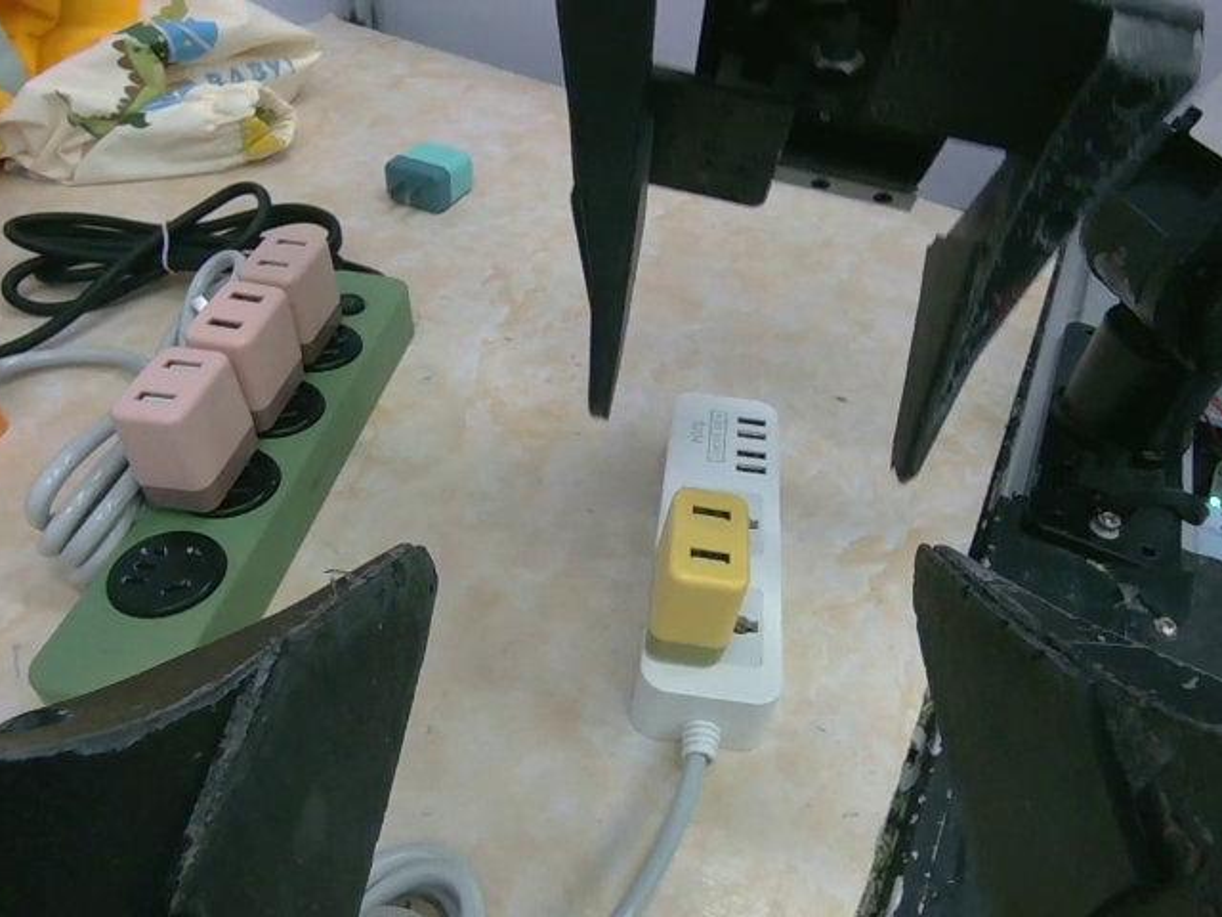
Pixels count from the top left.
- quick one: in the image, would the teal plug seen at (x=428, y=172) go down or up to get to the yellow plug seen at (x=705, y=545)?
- down
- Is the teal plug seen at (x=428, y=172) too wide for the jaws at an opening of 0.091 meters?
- no
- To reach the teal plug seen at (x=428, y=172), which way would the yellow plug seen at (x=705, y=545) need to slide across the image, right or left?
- left
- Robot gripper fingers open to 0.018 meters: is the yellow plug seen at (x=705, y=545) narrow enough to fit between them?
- no
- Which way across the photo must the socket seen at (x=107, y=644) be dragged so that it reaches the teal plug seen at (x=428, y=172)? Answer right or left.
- right
